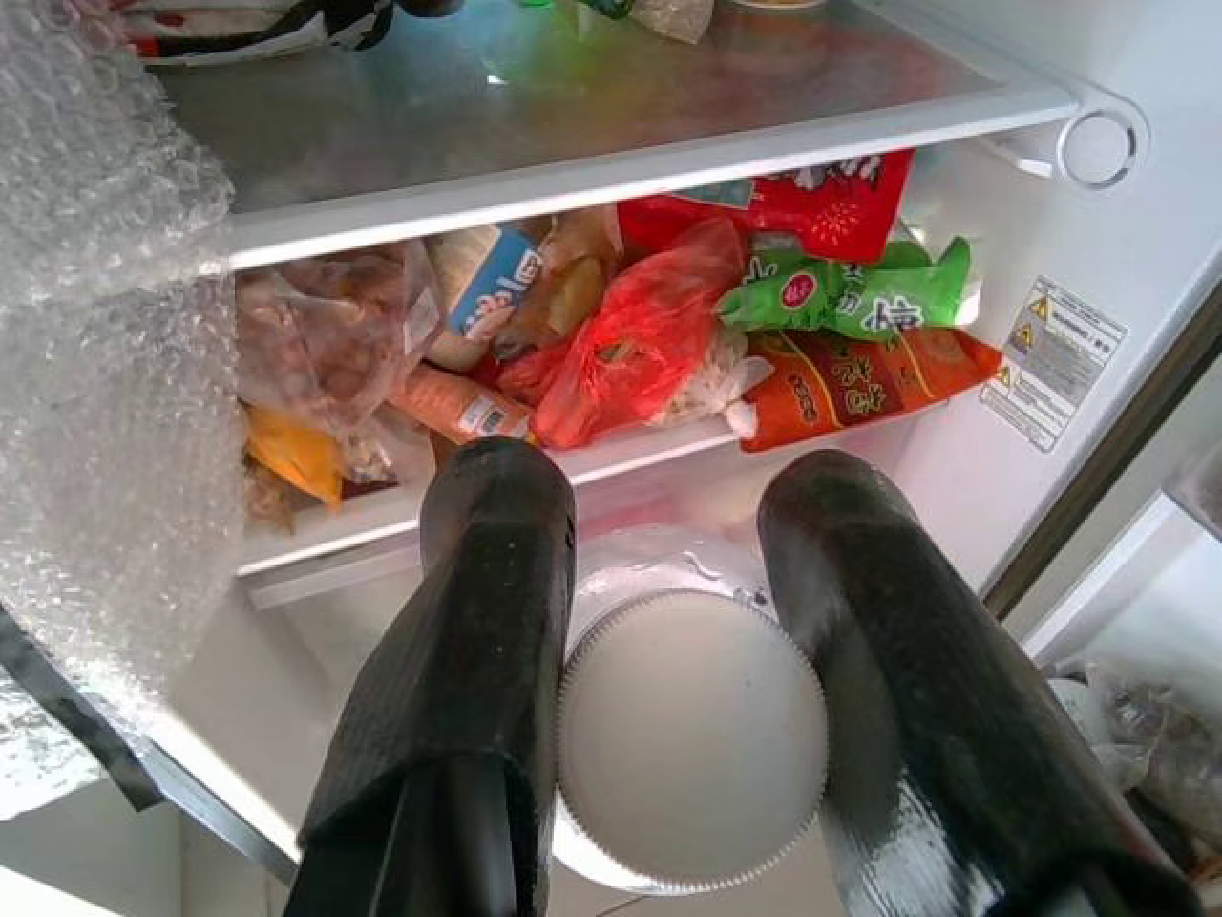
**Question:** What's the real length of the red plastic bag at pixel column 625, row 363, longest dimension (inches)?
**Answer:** ~7.2 in

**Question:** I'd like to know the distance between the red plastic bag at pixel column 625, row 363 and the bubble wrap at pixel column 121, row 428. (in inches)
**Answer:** ~11.9 in

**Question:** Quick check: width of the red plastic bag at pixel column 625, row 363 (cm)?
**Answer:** ~7.4 cm

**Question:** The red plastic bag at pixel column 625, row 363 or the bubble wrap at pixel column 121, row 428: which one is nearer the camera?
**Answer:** the bubble wrap

